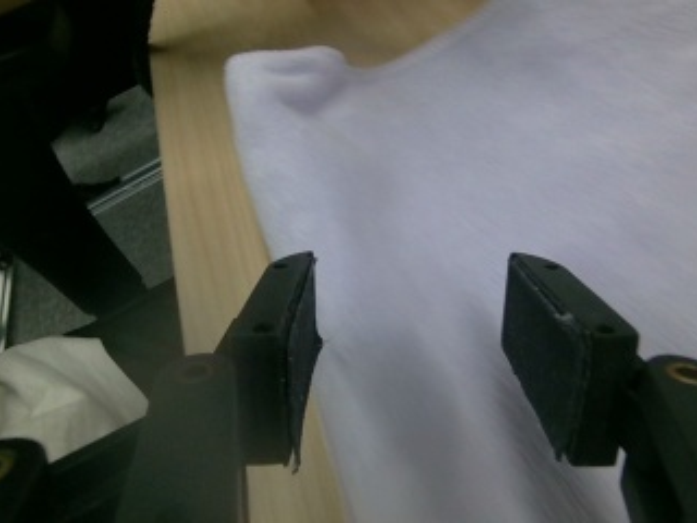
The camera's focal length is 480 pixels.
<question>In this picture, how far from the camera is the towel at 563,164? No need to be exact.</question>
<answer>Relative to the camera, the towel at 563,164 sits at a depth of 7 in.</answer>
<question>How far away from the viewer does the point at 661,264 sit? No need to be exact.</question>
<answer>The camera sees the point at 661,264 at a depth of 5 in.</answer>
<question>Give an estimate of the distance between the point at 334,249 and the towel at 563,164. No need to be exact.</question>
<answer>The Euclidean distance from the point at 334,249 to the towel at 563,164 measures 3 in.</answer>
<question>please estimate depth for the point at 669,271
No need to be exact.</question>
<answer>The point at 669,271 lies at roughly 5 in from the camera.</answer>
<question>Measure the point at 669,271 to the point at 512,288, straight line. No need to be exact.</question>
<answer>From the point at 669,271 to the point at 512,288 it is 3 in.</answer>
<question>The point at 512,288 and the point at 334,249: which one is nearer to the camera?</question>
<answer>Comparing how far the point at 512,288 and the point at 334,249 are from the camera, the nearer is the point at 512,288.</answer>
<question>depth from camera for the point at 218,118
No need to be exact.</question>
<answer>The camera sees the point at 218,118 at a depth of 10 in.</answer>
